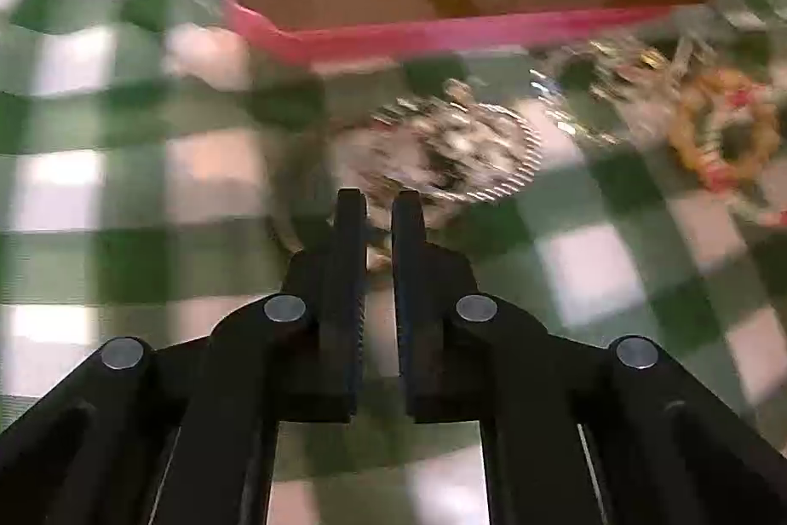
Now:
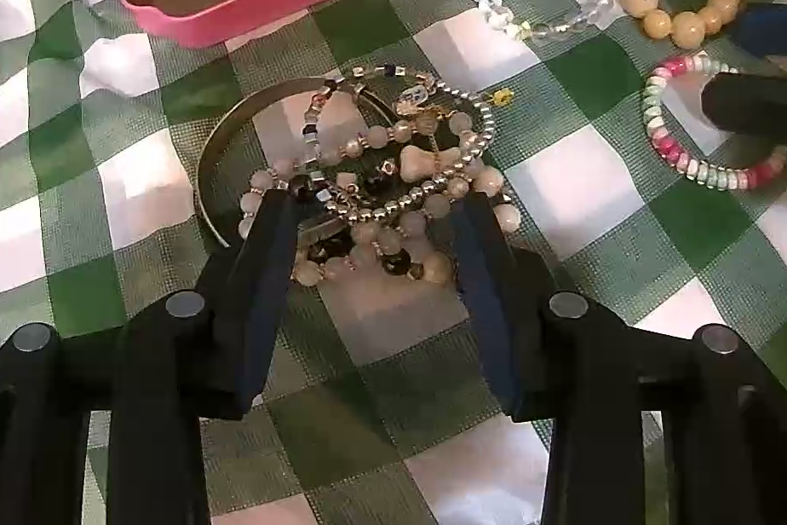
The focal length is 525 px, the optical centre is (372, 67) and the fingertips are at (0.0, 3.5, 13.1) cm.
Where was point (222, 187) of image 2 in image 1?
[298, 197]
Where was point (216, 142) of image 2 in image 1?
[298, 156]
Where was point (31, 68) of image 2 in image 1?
[111, 27]
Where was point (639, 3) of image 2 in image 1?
[676, 135]
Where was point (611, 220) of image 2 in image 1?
[614, 304]
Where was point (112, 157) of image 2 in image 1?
[183, 137]
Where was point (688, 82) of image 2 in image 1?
[701, 214]
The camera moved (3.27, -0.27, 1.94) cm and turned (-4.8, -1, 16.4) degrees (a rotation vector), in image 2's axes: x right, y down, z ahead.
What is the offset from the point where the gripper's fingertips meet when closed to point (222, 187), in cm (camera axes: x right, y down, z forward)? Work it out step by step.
Same point in image 1: (298, 197)
Lens distortion: small
Corrected for the turn = (298, 197) rotated by (4.8, 1, -16.4) degrees = (341, 165)
Shift in x = 341 - 222 = 119 px
Pixels from centre = 341 - 372 = -31 px
Depth = (focal length * move right - pixels from centre * move ahead) / shift = (525 * 3.27 - (-31) * 1.94) / 119 = (1716.75 - (-60.14)) / 119 = 1776.89 / 119 = 14.9 cm
Right of the camera ~ -4.5 cm
Down from the camera ~ 3.6 cm
From the fingertips = (right, down, depth) - fingertips = (-4.5, 3.6, 14.9) - (0.0, 3.5, 13.1) = (-4.5, 0.1, 1.8) cm
Would the fingertips close on that exact spot? no
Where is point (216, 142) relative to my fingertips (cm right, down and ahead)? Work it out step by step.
Same point in image 1: (298, 156)
Lens distortion: small
Corrected for the turn = (298, 156) rotated by (4.8, 1, -16.4) degrees = (330, 127)
Shift in x = 330 - 216 = 114 px
Pixels from centre = 330 - 372 = -42 px
Depth = (focal length * move right - pixels from centre * move ahead) / shift = (525 * 3.27 - (-42) * 1.94) / 114 = (1716.75 - (-81.48)) / 114 = 1798.23 / 114 = 15.8 cm
Right of the camera ~ -4.9 cm
Down from the camera ~ 2.4 cm
From the fingertips = (right, down, depth) - fingertips = (-4.9, 2.4, 15.8) - (0.0, 3.5, 13.1) = (-4.9, -1.1, 2.7) cm
Would the fingertips close on that exact spot? no
